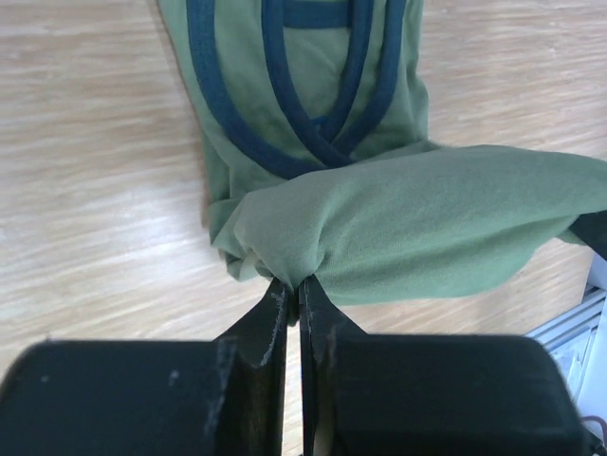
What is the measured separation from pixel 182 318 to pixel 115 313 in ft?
0.158

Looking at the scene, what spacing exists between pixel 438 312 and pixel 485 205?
31.2cm

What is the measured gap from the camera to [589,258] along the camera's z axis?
0.558 metres

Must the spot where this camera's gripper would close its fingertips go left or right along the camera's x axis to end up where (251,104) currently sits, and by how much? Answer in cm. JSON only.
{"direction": "left", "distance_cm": 3.2}

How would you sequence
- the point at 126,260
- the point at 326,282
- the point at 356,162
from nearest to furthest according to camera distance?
the point at 326,282, the point at 126,260, the point at 356,162

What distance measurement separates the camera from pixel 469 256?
16.2cm

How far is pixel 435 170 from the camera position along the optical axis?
0.162 m

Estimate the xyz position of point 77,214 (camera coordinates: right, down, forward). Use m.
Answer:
(-0.142, -0.010, 0.232)

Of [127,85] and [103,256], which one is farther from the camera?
[103,256]

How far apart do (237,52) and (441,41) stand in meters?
0.178

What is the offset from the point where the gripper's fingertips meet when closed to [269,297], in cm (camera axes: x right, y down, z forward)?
(-0.7, 0.1, -4.1)

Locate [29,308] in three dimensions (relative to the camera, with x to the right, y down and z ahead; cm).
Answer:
(-17.7, 5.0, 23.7)

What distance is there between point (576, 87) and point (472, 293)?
1.224ft

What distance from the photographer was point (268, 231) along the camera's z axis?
0.150m

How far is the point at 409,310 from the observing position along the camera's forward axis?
0.408 metres

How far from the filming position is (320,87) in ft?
0.901

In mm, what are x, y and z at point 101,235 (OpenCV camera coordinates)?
(-133, 3, 242)

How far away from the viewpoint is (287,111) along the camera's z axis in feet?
0.858

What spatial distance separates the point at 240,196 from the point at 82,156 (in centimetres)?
9.9

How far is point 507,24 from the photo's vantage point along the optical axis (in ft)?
1.099

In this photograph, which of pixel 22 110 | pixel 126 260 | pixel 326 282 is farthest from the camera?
pixel 126 260

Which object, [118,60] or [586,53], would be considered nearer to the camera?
[118,60]

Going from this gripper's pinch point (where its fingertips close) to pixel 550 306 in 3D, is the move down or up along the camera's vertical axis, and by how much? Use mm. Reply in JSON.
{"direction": "down", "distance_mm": 96}

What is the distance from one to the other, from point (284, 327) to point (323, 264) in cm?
6.0

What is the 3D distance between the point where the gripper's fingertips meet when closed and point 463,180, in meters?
0.080

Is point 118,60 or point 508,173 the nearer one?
point 508,173

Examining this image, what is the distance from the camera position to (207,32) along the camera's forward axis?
0.725 feet
